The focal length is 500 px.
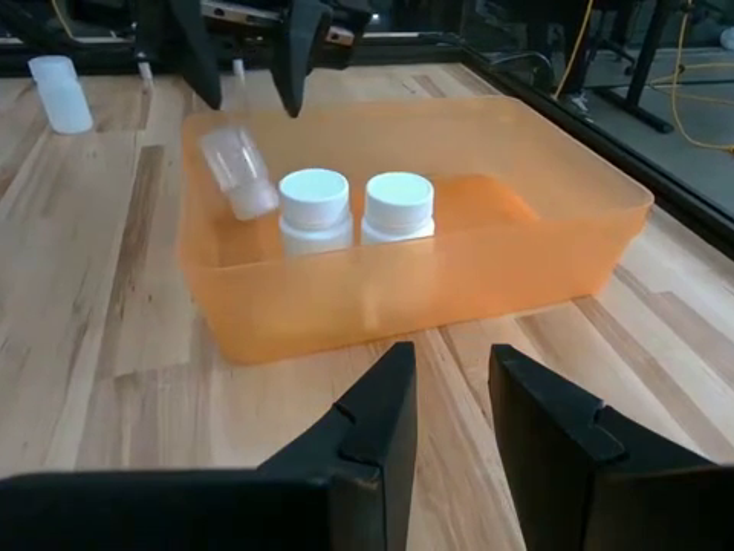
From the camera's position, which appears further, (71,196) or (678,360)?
(71,196)

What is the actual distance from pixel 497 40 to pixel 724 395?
2928 millimetres

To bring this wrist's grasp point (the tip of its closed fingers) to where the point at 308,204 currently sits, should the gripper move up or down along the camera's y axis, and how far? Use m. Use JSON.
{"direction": "up", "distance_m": 0.054}

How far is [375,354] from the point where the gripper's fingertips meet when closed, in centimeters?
15.9

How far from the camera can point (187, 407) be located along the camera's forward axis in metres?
0.238

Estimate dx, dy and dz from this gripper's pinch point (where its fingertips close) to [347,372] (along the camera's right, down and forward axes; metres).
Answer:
(-0.029, 0.030, 0.147)

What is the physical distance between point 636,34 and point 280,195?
12.964 ft

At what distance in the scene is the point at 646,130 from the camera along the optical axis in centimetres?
266.7

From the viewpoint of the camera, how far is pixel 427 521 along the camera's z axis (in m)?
0.193

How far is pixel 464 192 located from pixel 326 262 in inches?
8.29

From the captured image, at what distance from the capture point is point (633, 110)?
2.855m

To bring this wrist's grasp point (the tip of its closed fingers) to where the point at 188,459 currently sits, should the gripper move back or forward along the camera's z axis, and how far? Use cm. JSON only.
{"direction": "forward", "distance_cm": 10.9}

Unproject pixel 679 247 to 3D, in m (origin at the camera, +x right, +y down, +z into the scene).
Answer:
(0.229, -0.021, 0.343)

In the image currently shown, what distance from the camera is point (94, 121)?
50.5 centimetres

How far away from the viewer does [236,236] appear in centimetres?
34.6

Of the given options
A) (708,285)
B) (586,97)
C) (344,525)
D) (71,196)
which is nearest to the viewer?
(344,525)

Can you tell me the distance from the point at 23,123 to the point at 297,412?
0.441 meters

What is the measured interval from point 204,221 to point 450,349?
0.167 meters

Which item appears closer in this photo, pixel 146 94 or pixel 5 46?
pixel 146 94

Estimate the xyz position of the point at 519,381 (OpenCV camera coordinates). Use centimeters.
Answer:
(2.6, 1.8, 8.2)

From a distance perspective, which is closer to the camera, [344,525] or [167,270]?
[344,525]

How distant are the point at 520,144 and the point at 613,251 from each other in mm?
144

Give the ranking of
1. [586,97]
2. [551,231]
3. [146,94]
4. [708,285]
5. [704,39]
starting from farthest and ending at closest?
[704,39]
[586,97]
[146,94]
[708,285]
[551,231]

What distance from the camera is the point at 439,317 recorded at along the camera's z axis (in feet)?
0.893

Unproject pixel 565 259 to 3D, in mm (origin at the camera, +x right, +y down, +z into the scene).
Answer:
(110, -9, 267)

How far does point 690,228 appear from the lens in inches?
14.28

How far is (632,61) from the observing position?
332.6 centimetres
